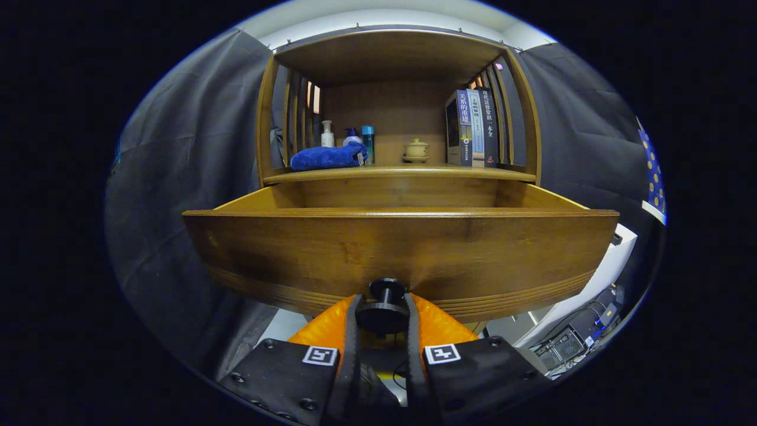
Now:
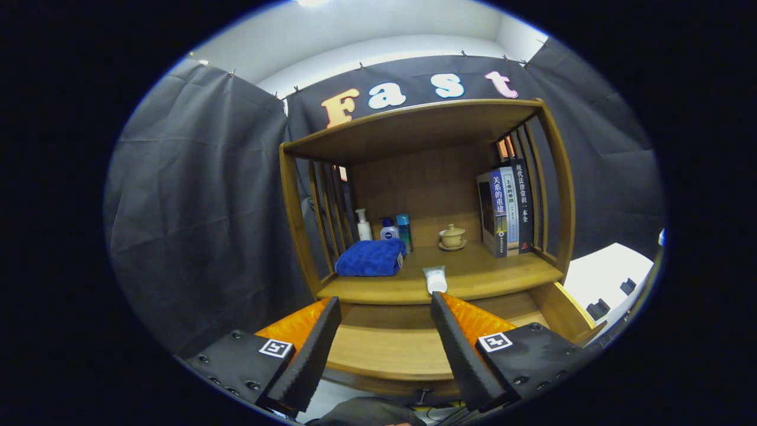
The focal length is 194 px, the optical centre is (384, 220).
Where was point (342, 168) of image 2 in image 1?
[317, 87]
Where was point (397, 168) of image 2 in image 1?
[369, 90]
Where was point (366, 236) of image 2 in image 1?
[329, 144]
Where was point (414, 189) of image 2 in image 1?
[383, 108]
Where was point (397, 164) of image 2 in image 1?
[370, 87]
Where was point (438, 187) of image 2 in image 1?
[406, 109]
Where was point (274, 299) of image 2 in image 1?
hidden
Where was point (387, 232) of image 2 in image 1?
[350, 141]
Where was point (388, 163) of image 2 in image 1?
[361, 86]
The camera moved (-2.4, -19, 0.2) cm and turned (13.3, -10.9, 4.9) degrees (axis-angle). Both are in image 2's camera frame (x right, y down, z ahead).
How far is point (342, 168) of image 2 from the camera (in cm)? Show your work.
Match in image 1: (317, 87)
Lens distortion: too large to triangulate
Depth by eye ≈ 67.6 cm
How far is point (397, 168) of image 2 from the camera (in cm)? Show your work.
Match in image 1: (369, 90)
Lens distortion: too large to triangulate
Depth by eye ≈ 67.3 cm
